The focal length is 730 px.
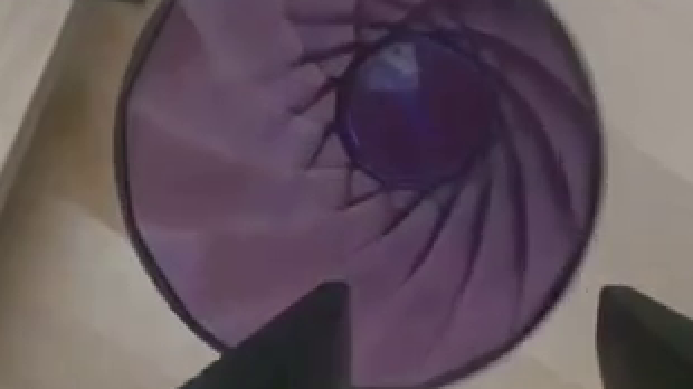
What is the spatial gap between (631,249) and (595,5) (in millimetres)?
93

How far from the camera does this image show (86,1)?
26.0 cm

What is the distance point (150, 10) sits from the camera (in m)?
0.293

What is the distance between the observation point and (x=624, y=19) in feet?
0.849

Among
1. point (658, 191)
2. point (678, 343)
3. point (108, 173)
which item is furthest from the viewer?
point (108, 173)

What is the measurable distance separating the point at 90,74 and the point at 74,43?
0.013m

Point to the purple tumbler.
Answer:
[365,150]

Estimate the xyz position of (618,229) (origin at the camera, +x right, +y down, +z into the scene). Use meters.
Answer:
(0.105, 0.013, 0.273)

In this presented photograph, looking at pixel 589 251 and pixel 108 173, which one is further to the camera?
pixel 108 173

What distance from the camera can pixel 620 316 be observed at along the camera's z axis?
95 mm

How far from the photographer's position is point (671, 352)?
8.0 centimetres

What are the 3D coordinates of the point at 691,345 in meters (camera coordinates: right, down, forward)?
(0.041, 0.018, 0.082)

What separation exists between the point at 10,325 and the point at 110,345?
0.151 feet

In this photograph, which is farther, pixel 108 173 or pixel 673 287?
pixel 108 173

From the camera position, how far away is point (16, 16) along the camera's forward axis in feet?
0.850

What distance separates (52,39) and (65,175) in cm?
7.2

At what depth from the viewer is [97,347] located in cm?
32.5

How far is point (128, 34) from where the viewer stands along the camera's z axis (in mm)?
296
